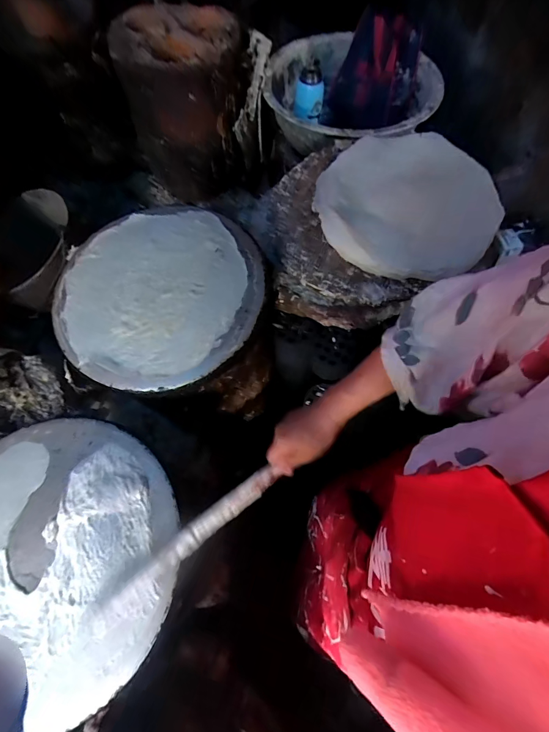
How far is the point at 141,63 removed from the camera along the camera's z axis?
2.744ft

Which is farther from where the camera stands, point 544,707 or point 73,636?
point 73,636

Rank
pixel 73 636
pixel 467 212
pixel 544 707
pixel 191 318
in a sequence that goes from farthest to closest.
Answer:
pixel 467 212 → pixel 191 318 → pixel 73 636 → pixel 544 707

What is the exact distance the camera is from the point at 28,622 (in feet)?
1.416

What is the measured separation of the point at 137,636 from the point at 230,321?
17.58 inches

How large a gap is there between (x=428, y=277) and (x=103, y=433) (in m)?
0.615

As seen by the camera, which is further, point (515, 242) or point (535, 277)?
point (515, 242)

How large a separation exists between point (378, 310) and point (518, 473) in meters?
0.529

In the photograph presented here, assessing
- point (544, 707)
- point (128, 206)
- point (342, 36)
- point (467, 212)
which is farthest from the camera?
point (128, 206)

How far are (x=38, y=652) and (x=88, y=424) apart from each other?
28.4cm

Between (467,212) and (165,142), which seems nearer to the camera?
(467,212)

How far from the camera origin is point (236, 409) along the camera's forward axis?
2.668ft

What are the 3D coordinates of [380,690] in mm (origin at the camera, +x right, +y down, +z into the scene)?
(61, 188, 200)

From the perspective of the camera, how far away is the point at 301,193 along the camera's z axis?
76.1 centimetres

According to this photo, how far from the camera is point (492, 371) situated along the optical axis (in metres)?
0.329

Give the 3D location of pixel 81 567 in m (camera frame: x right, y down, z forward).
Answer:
(-0.252, 0.264, 0.452)

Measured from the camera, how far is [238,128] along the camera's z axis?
100.8cm

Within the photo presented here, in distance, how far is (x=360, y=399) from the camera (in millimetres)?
438

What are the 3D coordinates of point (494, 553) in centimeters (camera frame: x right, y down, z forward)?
(12.5, 10.6, 19.6)

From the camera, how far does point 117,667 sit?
42.2cm

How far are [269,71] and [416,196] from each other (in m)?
0.541

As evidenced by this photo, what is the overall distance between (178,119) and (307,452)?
0.948 meters

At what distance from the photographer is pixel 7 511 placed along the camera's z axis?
482 millimetres
